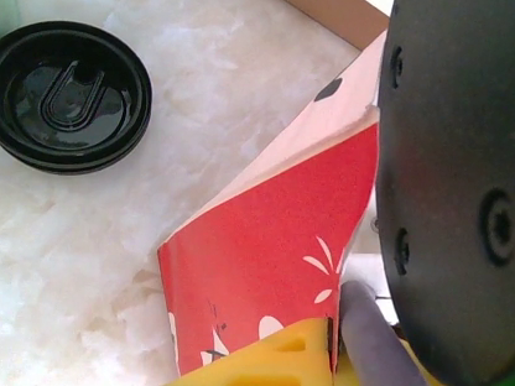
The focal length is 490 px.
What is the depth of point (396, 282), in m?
0.069
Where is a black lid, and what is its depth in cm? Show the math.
Position in the image: (62, 92)
Opposite edges: (53, 172), (72, 22)
Apparent size = √((72 - 53)² + (172 - 22)²) = 151 px
Real size ≈ 9.1 cm
Depth = focal length · real size / apparent size = 490 · 9.1 / 151 = 29.5 cm
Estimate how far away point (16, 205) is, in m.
0.284
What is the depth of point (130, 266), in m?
0.300
